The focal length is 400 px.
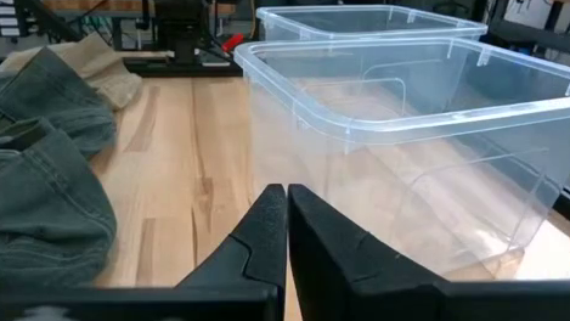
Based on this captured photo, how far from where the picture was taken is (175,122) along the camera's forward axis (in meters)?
0.534

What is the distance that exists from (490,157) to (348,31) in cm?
39.1

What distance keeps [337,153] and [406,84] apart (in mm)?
239

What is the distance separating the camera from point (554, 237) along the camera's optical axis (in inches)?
15.05

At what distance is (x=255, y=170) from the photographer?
0.424 metres

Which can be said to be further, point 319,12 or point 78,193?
point 319,12

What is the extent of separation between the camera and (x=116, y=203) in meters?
0.367

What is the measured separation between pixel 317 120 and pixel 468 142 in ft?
0.335

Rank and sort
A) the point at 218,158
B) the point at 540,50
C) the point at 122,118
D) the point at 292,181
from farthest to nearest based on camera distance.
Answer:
the point at 540,50
the point at 122,118
the point at 218,158
the point at 292,181

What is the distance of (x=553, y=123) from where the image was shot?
10.40 inches

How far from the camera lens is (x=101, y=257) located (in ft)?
0.964

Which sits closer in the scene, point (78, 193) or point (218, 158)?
point (78, 193)

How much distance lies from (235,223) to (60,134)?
0.573 feet

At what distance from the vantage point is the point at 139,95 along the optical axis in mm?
610

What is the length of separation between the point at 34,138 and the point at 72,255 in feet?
0.434

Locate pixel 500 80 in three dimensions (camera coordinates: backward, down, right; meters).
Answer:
(-0.378, -0.074, 0.199)

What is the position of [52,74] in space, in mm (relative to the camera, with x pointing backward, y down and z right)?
(-507, -116, -315)

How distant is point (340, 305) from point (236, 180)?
1.178 feet

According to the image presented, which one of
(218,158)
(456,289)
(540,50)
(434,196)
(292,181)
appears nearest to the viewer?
(456,289)

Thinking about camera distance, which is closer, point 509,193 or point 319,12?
point 509,193

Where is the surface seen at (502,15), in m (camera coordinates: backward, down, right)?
(-3.960, -1.433, 2.132)

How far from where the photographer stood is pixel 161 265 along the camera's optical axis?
1.003 ft

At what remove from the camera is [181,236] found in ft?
1.106
